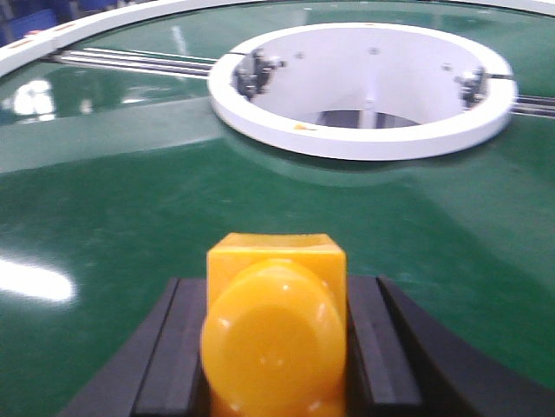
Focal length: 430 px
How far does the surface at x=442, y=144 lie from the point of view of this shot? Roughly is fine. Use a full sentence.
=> From the lens, the surface at x=442, y=144 is about 64 cm away.
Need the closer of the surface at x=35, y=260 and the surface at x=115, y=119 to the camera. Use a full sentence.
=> Comparing how far the surface at x=35, y=260 and the surface at x=115, y=119 are from the camera, the nearer is the surface at x=35, y=260.
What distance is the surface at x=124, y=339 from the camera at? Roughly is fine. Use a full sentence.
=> The surface at x=124, y=339 lies at roughly 40 cm from the camera.
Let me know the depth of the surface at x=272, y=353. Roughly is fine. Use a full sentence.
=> From the lens, the surface at x=272, y=353 is about 9 cm away.
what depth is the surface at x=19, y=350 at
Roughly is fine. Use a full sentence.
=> From the viewpoint of this photo, the surface at x=19, y=350 is 40 cm away.
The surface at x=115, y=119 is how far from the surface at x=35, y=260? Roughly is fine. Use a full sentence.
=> Going straight from the surface at x=35, y=260 to the surface at x=115, y=119 covers 36 cm.
